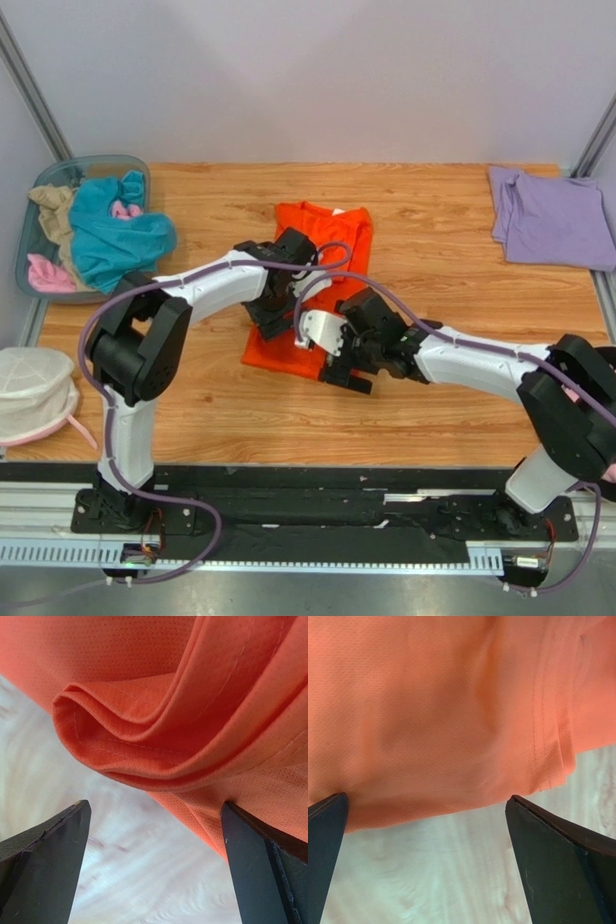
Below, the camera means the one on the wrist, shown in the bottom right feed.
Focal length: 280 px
1. Which is further off, the surface at (568,757) or the orange shirt near (413,712)?
1: the surface at (568,757)
2: the orange shirt near (413,712)
1
2. The surface at (428,645) vs the surface at (512,860), which is nearer the lens?
1: the surface at (428,645)
2: the surface at (512,860)
1
3. Checking: how far is the surface at (431,748) from my camera right now?
1: 15.6 centimetres
2: 9.7 centimetres
1
4. How far back from the lens is the surface at (583,850)?
1: 8.1 centimetres
2: 4.3 centimetres
1
5. Distance of the surface at (513,648) from camera < 7 centimetres?
1: No
2: Yes
1
6. How far back from the lens is the surface at (423,842)?
1: 6.0 centimetres
2: 10.6 centimetres
3: 3.4 centimetres
4: 18.7 centimetres
4
